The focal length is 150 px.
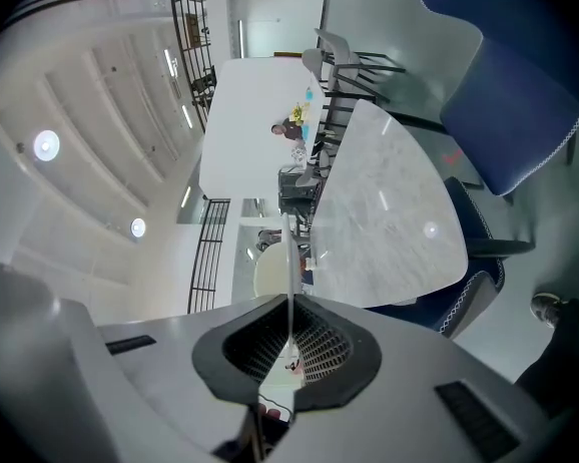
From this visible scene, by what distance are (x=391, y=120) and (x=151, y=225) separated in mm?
6962

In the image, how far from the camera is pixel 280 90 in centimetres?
209.1

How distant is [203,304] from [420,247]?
16.627ft

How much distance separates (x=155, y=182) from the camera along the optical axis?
5.050 m

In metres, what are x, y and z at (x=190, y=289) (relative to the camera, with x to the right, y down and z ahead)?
(-2.964, 1.770, 4.015)

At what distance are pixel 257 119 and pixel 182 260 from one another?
464.5cm

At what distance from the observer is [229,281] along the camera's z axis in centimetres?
410.1

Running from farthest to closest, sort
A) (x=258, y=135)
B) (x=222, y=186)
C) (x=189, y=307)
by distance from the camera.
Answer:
1. (x=222, y=186)
2. (x=189, y=307)
3. (x=258, y=135)

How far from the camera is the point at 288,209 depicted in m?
4.378

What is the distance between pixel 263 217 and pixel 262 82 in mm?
3786

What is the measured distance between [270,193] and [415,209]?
191.72 inches

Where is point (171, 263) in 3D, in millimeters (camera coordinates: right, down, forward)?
(-3875, 1089, 4281)

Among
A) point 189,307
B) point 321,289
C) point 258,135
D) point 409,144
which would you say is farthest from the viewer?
point 189,307

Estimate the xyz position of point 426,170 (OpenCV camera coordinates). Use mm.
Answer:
(256, -109, 213)

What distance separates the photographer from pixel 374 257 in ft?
1.336

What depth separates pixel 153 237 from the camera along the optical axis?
176.50 inches

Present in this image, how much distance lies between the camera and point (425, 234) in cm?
22.9

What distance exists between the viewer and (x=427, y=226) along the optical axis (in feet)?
0.736

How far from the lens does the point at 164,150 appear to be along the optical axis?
16.646 feet

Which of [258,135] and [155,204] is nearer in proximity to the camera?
[258,135]

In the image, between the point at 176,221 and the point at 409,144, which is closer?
the point at 409,144

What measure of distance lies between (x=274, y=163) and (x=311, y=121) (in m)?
2.664

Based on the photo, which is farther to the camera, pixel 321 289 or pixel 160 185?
pixel 160 185
